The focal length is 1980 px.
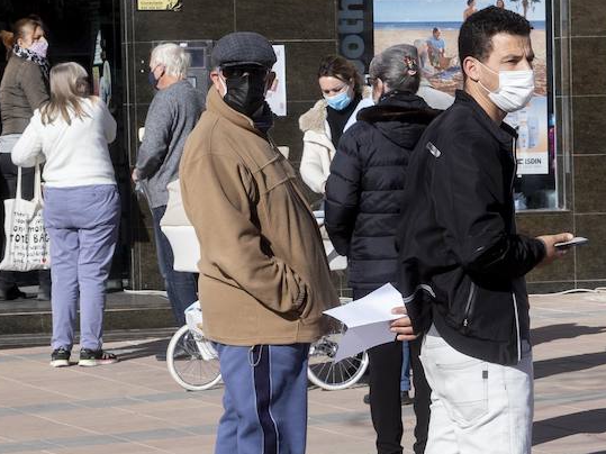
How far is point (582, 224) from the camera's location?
16288mm

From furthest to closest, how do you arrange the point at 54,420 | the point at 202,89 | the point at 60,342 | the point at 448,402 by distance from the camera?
the point at 202,89 > the point at 60,342 > the point at 54,420 > the point at 448,402

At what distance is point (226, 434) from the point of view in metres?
6.98

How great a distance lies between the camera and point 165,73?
11.7m

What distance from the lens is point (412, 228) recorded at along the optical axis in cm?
582

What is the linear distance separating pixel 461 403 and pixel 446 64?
420 inches

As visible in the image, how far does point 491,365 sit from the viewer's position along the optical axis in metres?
5.64

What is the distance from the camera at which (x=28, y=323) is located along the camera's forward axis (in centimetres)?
1398

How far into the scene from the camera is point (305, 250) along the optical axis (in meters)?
6.96

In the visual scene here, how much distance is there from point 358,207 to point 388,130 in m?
0.37

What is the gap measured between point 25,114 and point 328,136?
3.58 m

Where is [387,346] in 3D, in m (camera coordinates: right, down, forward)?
(0.37, 0.53, 8.79)

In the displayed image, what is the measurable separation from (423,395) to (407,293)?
8.37 ft

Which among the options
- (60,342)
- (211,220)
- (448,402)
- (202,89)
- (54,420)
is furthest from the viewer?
(202,89)

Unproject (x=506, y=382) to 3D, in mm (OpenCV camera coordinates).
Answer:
(581, 444, 5636)

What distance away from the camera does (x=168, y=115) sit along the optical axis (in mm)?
11908

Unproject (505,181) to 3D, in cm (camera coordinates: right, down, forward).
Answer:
(58, -13, 570)

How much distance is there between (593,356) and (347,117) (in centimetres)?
242

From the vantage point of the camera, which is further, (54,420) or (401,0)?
(401,0)

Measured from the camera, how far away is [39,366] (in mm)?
12888

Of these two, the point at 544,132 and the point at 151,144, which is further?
the point at 544,132

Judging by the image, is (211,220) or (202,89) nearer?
(211,220)

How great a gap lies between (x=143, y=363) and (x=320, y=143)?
7.21 feet
